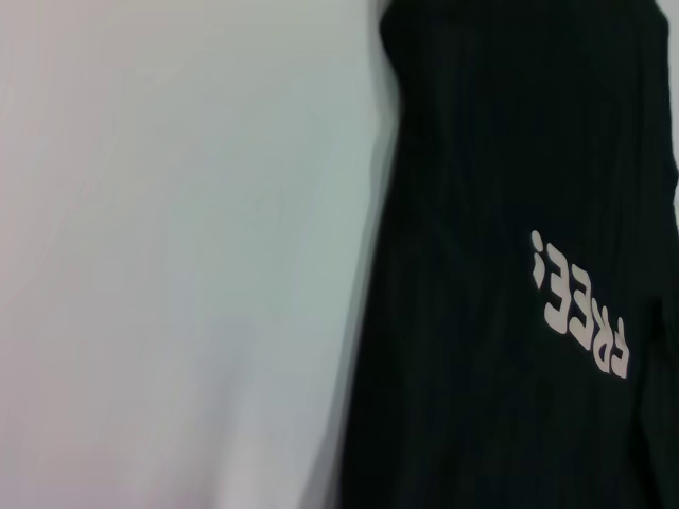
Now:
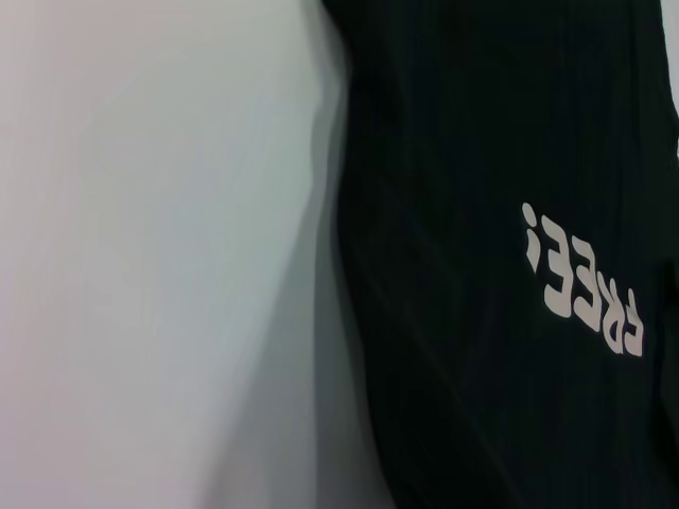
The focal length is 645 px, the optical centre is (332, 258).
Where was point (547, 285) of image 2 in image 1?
[548, 303]
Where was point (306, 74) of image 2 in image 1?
[369, 108]
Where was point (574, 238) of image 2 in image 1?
[574, 265]
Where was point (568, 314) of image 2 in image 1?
[563, 331]
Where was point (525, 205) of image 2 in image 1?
[534, 232]
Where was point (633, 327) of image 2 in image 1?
[620, 351]
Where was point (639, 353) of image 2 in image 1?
[623, 375]
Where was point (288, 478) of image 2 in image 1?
[336, 423]
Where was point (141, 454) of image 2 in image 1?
[240, 384]
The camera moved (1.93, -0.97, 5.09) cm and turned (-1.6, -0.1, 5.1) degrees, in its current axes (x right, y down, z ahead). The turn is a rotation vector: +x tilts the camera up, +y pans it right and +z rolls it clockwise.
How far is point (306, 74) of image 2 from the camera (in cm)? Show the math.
In image 1: (369, 108)
Lens distortion: small
With the camera's turn undone = (369, 108) rotated by (1.6, 0.1, -5.1) degrees = (356, 86)
Shift in x = 356 - 306 = 50 px
Pixels from centre = 356 - 332 = 24 px
Depth = (focal length * move right - pixels from centre * move ahead) / shift = (645 * 1.93 - 24 * 5.09) / 50 = (1244.85 - 122.16) / 50 = 1122.69 / 50 = 22.5 cm
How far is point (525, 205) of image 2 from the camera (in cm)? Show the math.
In image 1: (534, 232)
Lens distortion: small
With the camera's turn undone = (534, 232) rotated by (1.6, 0.1, -5.1) degrees = (532, 196)
Shift in y = 196 - 205 = -9 px, too small to triangulate
Depth by eye ~ 33.8 cm
